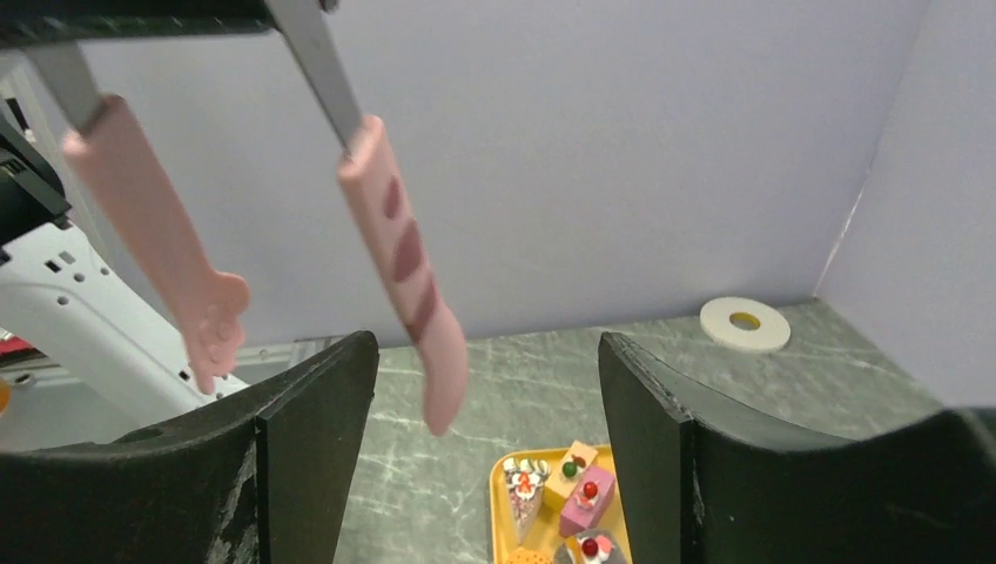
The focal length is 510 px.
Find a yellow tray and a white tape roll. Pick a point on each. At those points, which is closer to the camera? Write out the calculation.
Yellow tray: at (544, 539), depth ≈ 47.2 cm
White tape roll: at (745, 323), depth ≈ 73.6 cm
Comparison: 47.2 < 73.6
Closer to the camera: yellow tray
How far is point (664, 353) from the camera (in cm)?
69.2
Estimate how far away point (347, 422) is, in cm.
12.3
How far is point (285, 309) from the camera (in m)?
0.70
